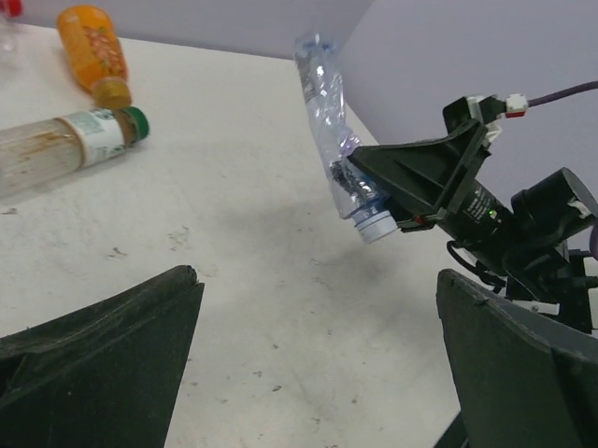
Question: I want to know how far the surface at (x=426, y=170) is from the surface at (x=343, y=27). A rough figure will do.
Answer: 65 cm

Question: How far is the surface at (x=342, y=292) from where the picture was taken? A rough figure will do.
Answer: 53 cm

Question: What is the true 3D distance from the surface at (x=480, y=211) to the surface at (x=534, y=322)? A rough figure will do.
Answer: 30 cm

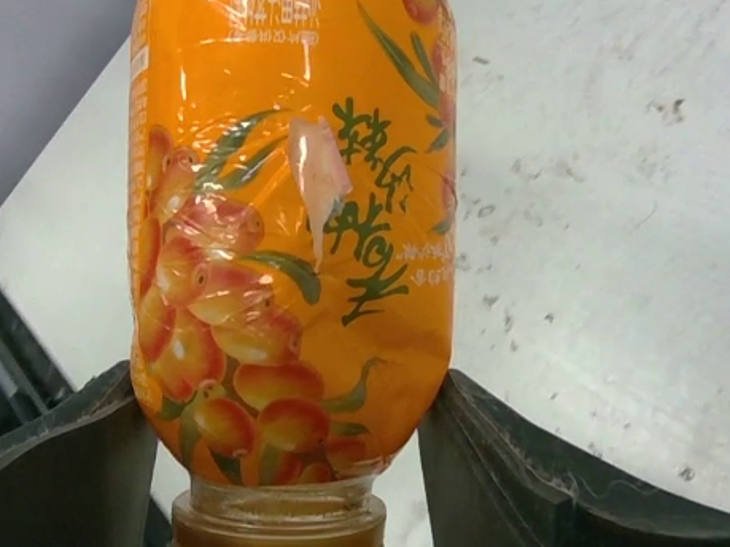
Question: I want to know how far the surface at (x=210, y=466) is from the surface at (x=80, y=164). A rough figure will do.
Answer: 59 cm

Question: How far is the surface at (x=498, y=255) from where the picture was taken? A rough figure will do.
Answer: 38 cm

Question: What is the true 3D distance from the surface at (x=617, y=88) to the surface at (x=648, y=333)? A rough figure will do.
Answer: 14 cm

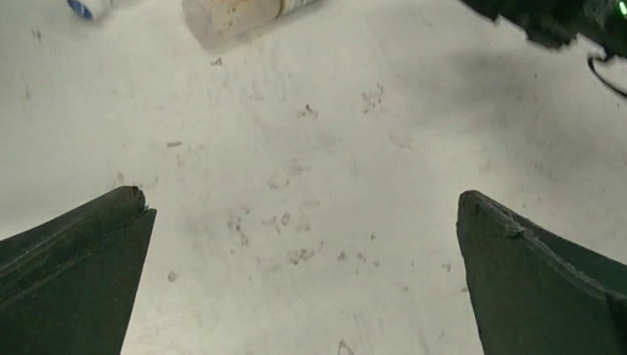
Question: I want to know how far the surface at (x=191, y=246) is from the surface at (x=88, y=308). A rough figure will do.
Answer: 30 cm

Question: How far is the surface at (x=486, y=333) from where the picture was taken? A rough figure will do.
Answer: 13 cm

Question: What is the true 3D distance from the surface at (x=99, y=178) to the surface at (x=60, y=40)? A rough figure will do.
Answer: 13 cm

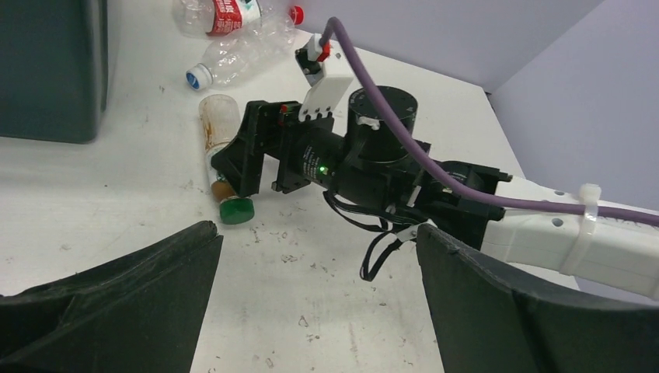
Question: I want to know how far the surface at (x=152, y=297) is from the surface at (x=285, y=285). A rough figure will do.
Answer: 33 cm

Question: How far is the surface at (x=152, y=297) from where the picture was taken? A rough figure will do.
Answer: 9 cm

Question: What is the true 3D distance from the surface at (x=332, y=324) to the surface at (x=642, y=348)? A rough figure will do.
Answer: 40 cm

